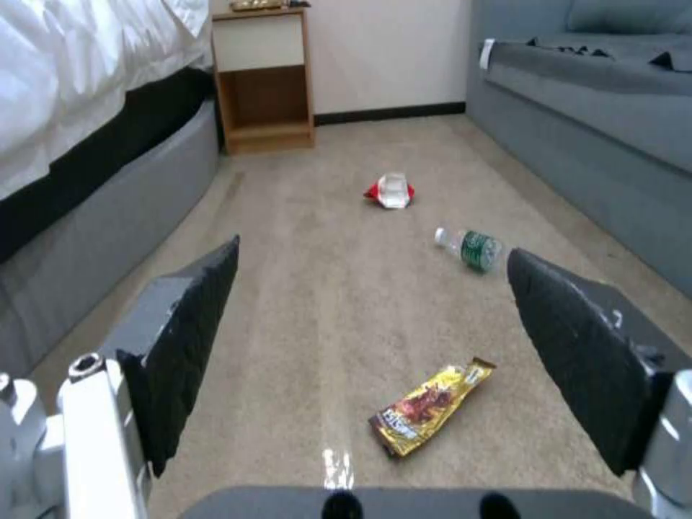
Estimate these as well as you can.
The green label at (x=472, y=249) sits 812 mm from the camera.
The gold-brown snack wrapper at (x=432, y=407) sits 566 mm from the camera.
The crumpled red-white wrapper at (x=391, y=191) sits 1106 mm from the camera.
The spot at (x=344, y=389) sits 610 mm from the camera.
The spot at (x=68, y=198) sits 699 mm from the camera.
